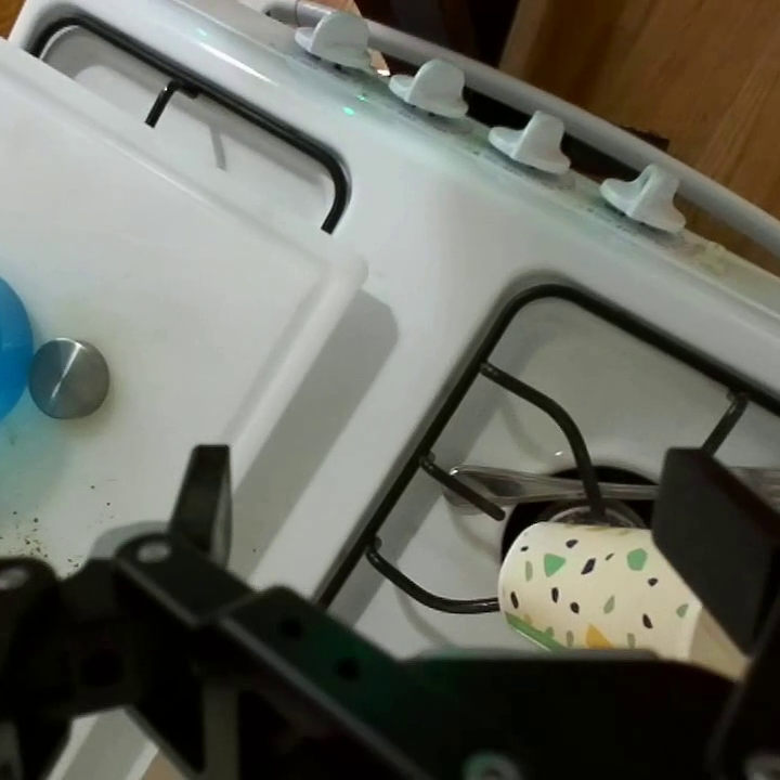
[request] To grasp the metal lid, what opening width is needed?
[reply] Around 4.5cm.
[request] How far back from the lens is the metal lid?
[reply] Around 43.7cm.
